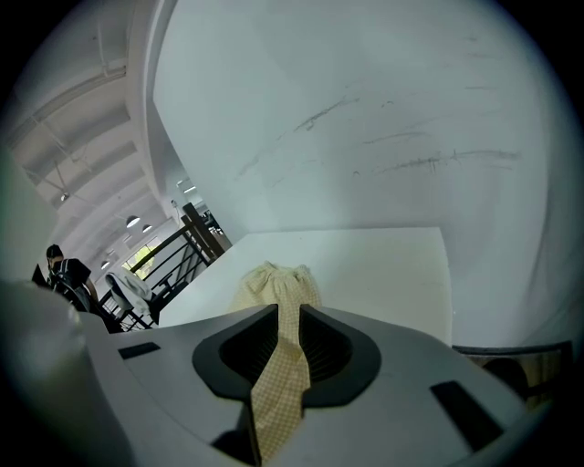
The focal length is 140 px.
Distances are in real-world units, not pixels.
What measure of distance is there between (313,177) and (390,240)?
0.784 ft

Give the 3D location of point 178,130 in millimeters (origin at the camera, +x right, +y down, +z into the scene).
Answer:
(-690, -643, 585)

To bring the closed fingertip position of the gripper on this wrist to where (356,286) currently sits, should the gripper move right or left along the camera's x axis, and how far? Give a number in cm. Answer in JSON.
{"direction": "right", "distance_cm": 12.1}

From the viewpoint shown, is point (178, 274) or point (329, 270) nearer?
point (329, 270)

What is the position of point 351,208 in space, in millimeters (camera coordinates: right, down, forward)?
(156, -68, 330)

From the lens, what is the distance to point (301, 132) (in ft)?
0.930

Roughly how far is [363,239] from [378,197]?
102mm

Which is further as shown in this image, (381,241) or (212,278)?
(212,278)

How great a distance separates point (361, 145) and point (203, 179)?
85.7 centimetres

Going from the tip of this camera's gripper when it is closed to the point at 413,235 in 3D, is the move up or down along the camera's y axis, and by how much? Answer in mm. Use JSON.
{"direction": "up", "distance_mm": 51}

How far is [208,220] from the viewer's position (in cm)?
472.3

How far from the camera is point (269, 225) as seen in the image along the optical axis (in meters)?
0.598

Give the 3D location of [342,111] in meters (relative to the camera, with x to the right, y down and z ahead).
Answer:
(0.103, -0.244, 0.208)

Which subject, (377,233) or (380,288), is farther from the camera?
(377,233)

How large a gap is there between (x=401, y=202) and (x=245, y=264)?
494mm

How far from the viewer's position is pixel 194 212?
1860mm

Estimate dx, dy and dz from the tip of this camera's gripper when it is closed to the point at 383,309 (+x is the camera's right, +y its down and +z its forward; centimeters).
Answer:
(14.0, 5.3, 5.3)

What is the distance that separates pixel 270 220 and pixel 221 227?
657 millimetres

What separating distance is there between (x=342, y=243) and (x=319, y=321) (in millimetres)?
278

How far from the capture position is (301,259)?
35.4cm

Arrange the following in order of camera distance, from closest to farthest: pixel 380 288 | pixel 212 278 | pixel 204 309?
pixel 380 288 → pixel 204 309 → pixel 212 278

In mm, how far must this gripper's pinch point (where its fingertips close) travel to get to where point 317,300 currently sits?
154

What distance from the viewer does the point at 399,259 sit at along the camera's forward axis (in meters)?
0.210

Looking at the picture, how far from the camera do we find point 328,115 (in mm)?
228

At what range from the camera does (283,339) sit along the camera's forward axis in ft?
0.611

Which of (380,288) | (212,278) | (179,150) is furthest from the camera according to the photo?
(179,150)

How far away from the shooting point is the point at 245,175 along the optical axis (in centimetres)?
49.6
